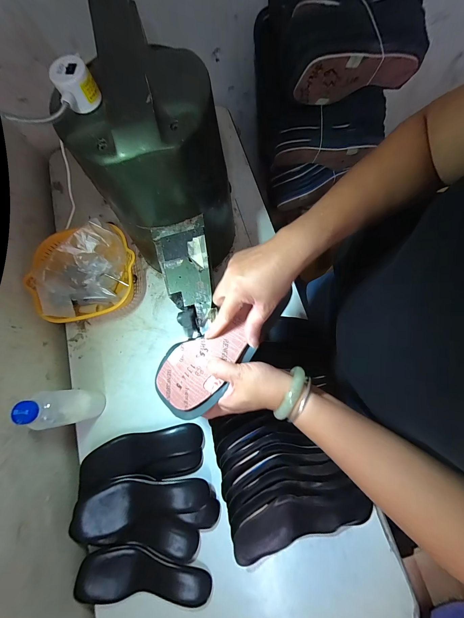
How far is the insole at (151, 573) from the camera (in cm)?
41.9
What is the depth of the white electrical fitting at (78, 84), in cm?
27.3
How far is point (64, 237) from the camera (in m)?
0.490
